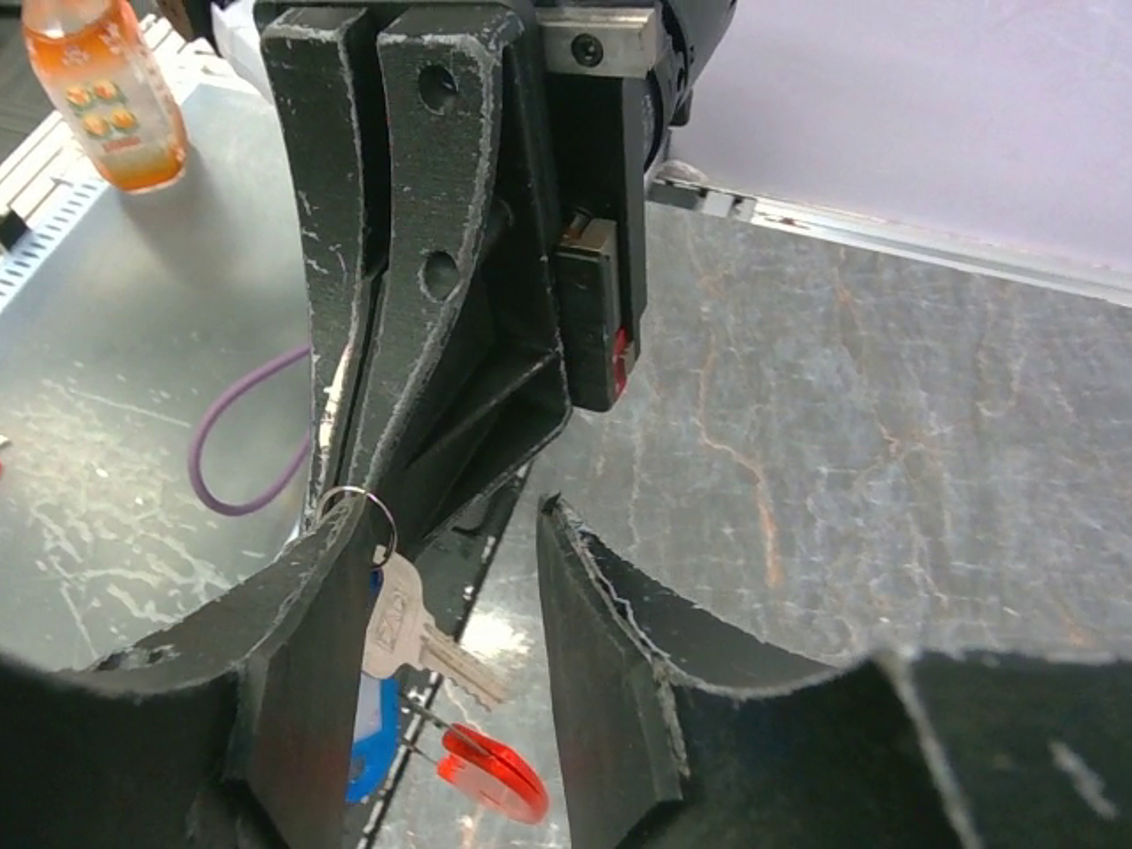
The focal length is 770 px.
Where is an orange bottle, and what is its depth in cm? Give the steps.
Position in the image: (101, 89)
Edges: (58, 111), (157, 64)
Size in pixels = √((157 - 58)² + (111 - 64)²) = 110 px
Real size ≈ 8.7 cm
Distance from the camera = focal length × real size / size in pixels = 770 × 8.7 / 110 = 60.9 cm
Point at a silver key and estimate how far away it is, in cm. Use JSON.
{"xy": [414, 619], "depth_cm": 17.1}
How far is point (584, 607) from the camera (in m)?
0.091
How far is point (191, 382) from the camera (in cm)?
58.0
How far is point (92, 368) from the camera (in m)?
0.596
